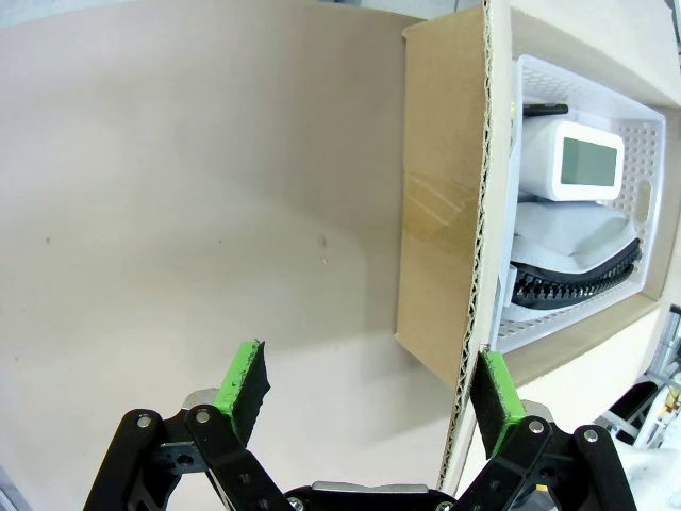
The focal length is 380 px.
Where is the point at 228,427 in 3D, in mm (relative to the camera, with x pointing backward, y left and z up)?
(-89, 30, -39)

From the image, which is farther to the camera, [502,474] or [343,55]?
[343,55]

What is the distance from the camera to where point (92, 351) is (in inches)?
8.55

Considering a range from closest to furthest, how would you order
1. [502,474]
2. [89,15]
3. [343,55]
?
[502,474] < [89,15] < [343,55]

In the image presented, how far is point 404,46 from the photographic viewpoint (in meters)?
0.267

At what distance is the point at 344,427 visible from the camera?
33.2 centimetres

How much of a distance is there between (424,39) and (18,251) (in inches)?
11.82

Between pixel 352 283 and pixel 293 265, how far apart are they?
0.173 ft

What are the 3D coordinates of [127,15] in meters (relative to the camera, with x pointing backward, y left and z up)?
(-0.175, 0.141, 0.165)

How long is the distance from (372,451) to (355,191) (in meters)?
0.253

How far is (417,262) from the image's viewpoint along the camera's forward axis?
279mm

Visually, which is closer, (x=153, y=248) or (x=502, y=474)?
(x=502, y=474)

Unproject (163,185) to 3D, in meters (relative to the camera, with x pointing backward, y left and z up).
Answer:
(-0.219, 0.117, 0.056)

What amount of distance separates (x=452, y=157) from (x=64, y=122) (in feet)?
0.788

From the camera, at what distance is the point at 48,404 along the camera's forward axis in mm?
206

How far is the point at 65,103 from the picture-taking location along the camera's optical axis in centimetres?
17.4

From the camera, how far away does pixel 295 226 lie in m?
0.268

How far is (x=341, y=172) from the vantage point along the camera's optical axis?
27.4cm

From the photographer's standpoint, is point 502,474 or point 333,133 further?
point 333,133

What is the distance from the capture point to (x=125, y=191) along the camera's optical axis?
208mm

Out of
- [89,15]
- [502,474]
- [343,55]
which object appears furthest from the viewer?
[343,55]

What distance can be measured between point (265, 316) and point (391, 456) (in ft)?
0.707

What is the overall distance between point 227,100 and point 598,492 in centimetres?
26.5
